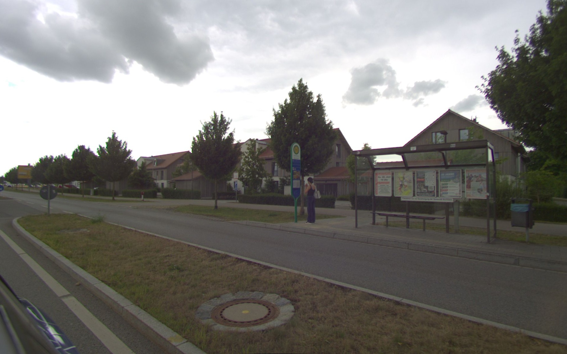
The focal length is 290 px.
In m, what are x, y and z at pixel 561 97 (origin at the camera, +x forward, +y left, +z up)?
(7.21, -6.92, 1.86)

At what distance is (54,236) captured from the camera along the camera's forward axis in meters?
7.12

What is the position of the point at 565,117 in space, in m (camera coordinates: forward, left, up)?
(6.73, -6.53, 1.30)

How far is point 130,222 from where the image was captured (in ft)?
36.6

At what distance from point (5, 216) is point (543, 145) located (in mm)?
19608

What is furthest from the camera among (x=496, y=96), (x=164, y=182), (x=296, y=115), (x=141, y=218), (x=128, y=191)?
(x=164, y=182)

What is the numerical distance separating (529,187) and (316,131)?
951 cm

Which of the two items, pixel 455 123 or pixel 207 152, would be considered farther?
pixel 455 123

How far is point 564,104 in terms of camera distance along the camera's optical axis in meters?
7.45

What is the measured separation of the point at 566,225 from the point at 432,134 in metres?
25.8

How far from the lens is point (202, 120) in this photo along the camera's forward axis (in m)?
19.3

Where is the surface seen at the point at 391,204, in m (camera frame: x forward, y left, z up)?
(17.39, -6.66, -1.62)

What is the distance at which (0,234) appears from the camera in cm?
827

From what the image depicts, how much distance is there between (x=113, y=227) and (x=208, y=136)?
1167 centimetres

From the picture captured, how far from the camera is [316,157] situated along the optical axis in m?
13.9

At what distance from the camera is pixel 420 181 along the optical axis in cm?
974

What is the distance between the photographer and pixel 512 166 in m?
29.4

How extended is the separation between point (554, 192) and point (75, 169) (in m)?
55.2

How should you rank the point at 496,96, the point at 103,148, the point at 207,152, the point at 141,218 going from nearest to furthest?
1. the point at 496,96
2. the point at 141,218
3. the point at 207,152
4. the point at 103,148

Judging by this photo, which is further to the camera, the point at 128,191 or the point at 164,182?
the point at 164,182

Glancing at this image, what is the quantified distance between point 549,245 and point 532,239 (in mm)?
527

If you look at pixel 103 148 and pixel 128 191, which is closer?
pixel 103 148

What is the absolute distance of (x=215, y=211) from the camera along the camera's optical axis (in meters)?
18.9
